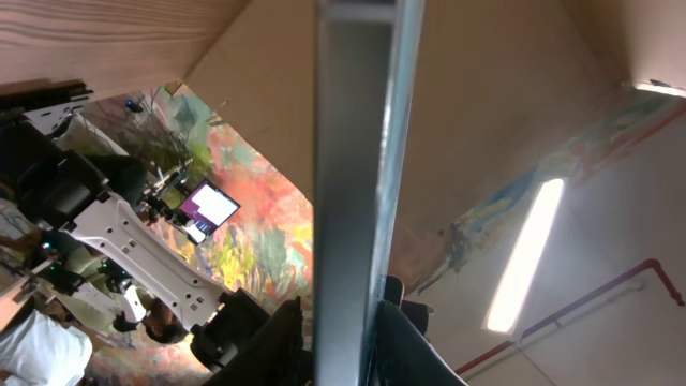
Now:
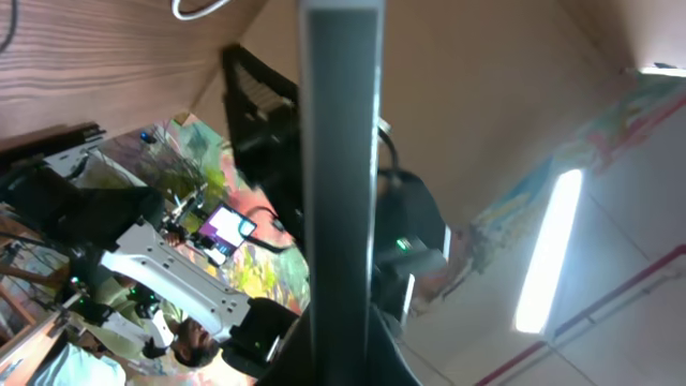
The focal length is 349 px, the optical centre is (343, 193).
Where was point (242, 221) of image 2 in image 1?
[226, 200]
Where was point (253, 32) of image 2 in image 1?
[257, 6]
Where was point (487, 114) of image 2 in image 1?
[482, 114]
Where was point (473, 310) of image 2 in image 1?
[446, 307]
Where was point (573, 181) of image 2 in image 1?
[555, 190]
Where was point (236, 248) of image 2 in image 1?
[217, 227]
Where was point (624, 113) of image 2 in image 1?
[610, 128]
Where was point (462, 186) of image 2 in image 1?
[451, 183]
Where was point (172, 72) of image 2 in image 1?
[167, 37]
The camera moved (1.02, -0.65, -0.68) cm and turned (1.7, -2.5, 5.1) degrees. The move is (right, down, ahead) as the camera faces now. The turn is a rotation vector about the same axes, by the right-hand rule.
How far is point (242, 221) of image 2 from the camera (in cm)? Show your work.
Match in image 1: (226, 200)
Lens distortion: small
With the camera's turn undone = (226, 200) rotated by (-1.7, 2.5, -5.1) degrees = (244, 220)
Parallax in x = 244 - 242 = 2 px, too small to triangulate
Depth by eye ~ 258.8 cm
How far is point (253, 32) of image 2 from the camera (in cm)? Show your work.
Match in image 1: (257, 6)
Lens distortion: small
With the camera's turn undone = (257, 6) rotated by (-1.7, 2.5, -5.1) degrees = (259, 28)
Parallax in x = 259 - 253 = 6 px, too small to triangulate
Depth by eye ~ 83.2 cm
